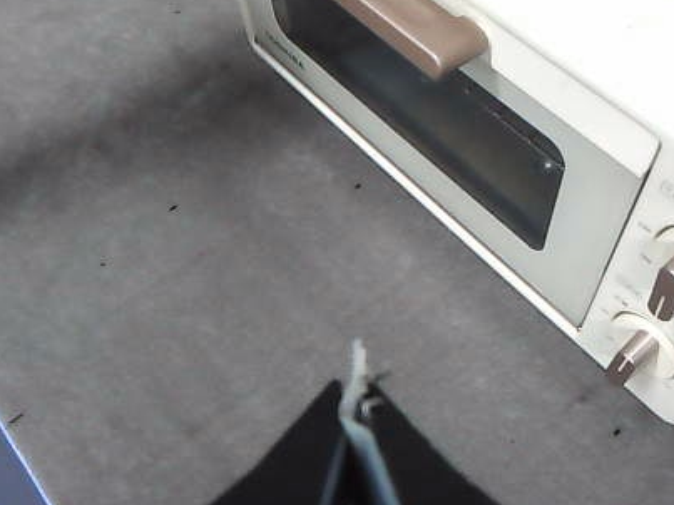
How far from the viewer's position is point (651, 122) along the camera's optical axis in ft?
0.821

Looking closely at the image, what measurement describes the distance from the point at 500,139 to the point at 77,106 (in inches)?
13.42

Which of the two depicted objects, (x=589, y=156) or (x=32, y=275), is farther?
(x=32, y=275)

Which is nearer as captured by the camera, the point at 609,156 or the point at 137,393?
the point at 609,156

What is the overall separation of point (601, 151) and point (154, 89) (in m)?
0.365

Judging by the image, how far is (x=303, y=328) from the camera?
0.447 meters

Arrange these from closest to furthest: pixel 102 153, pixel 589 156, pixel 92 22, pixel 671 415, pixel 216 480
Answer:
pixel 589 156
pixel 671 415
pixel 216 480
pixel 102 153
pixel 92 22

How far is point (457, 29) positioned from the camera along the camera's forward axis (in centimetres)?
28.8

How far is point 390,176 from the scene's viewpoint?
49.7 cm

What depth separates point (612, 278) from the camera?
0.327 metres

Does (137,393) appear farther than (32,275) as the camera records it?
No

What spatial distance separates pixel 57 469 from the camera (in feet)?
1.369

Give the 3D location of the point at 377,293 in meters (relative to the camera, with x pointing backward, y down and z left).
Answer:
(-0.455, 0.025, -0.024)

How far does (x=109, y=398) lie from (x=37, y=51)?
0.293 m

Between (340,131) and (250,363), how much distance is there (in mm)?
176

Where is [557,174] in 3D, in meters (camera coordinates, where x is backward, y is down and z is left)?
(-0.313, -0.033, -0.092)

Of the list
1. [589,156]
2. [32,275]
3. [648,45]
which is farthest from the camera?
[32,275]

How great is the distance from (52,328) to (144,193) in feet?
0.347

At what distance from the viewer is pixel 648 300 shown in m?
0.313

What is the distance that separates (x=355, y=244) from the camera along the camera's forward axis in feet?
1.551

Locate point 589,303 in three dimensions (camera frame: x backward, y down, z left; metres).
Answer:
(-0.361, 0.025, -0.122)

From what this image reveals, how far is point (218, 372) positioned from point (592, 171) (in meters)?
0.244

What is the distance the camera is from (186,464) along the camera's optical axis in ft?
1.356
